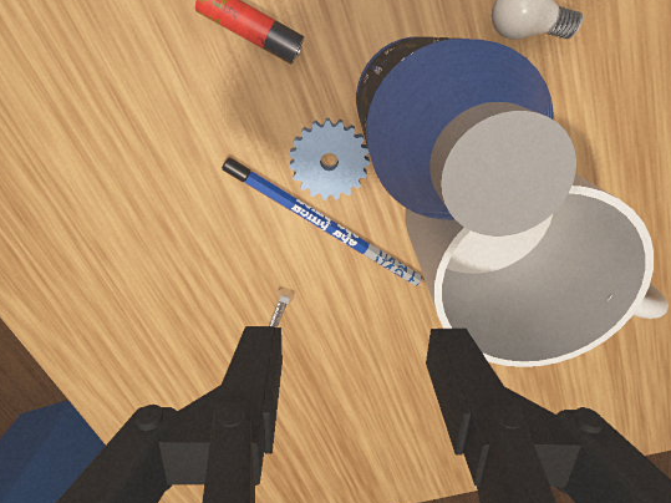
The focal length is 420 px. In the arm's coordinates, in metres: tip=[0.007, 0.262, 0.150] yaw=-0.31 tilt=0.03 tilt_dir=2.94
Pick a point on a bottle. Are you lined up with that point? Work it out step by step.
Bottle: at (473, 151)
Spot straight below the gripper: (344, 181)
Gap right in the image ≈ 0.024 m
Gap up in the image ≈ 0.050 m
Image right, in the arm's axes = (cos(yaw), sin(yaw)) = (cos(-0.31), sin(-0.31)) = (0.952, -0.305)
Image up, in the arm's axes = (-sin(yaw), cos(yaw)) = (0.305, 0.952)
Move = gap right × image right + gap up × image up = 0.024 × (0.952, -0.305) + 0.050 × (0.305, 0.952) = (0.038, 0.040) m
Goal = tip + move = (0.007, 0.262) + (0.038, 0.040) = (0.045, 0.302) m
Distance to move = √(0.038² + 0.040²) = 0.055 m
Lined up (within 0.02 m)? 0.055 ≥ 0.02, so no
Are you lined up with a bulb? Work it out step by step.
Bulb: at (532, 14)
Spot straight below the gripper: (344, 181)
Gap right in the image ≈ 0.077 m
Gap up in the image ≈ 0.081 m
Image right, in the arm's axes = (cos(yaw), sin(yaw)) = (cos(-0.31), sin(-0.31)) = (0.952, -0.305)
Image up, in the arm's axes = (-sin(yaw), cos(yaw)) = (0.305, 0.952)
Move = gap right × image right + gap up × image up = 0.077 × (0.952, -0.305) + 0.081 × (0.305, 0.952) = (0.098, 0.054) m
Goal = tip + move = (0.007, 0.262) + (0.098, 0.054) = (0.105, 0.316) m
Distance to move = √(0.098² + 0.054²) = 0.112 m
Lined up (within 0.02 m)? 0.112 ≥ 0.02, so no
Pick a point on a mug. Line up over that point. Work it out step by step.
Mug: at (542, 278)
Spot straight below the gripper: (344, 181)
Gap right in the image ≈ 0.107 m
Gap up in the image ≈ -0.046 m
Image right, in the arm's axes = (cos(yaw), sin(yaw)) = (cos(-0.31), sin(-0.31)) = (0.952, -0.305)
Image up, in the arm's axes = (-sin(yaw), cos(yaw)) = (0.305, 0.952)
Move = gap right × image right + gap up × image up = 0.107 × (0.952, -0.305) + (-0.046) × (0.305, 0.952) = (0.088, -0.076) m
Goal = tip + move = (0.007, 0.262) + (0.088, -0.076) = (0.095, 0.186) m
Distance to move = √(0.088² + (-0.076)²) = 0.116 m
Lined up before the move (within 0.02 m)? 0.116 ≥ 0.02, so no
